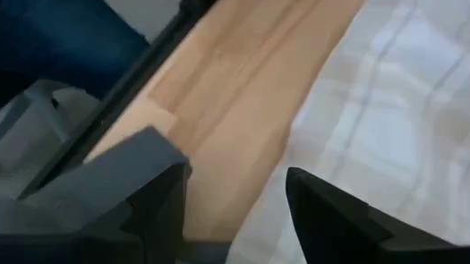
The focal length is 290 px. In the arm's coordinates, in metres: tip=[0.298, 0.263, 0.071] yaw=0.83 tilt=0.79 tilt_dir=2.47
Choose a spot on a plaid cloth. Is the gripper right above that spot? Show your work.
Plaid cloth: pixel (389, 98)
Going straight down, the gripper lands at: (236, 208)
Offset right in the picture ≈ 0.104 m
Offset up in the picture ≈ 0.068 m
Picture right, in the arm's axes = (cos(yaw), sin(yaw)) = (cos(0.83), sin(0.83)) = (0.675, 0.738)
Picture up, in the arm's axes = (-sin(yaw), cos(yaw)) = (-0.738, 0.675)
Move = offset right * picture right + offset up * picture up = 0.104 * (0.675, 0.738) + 0.068 * (-0.738, 0.675) = (0.020, 0.123) m
New position = tip + move = (0.298, 0.263) + (0.020, 0.123) = (0.318, 0.386) m
Distance to move = sqrt(0.020^2 + 0.123^2) = 0.125 m
Lined up (within 0.02 m)? 0.125 >= 0.02, so no
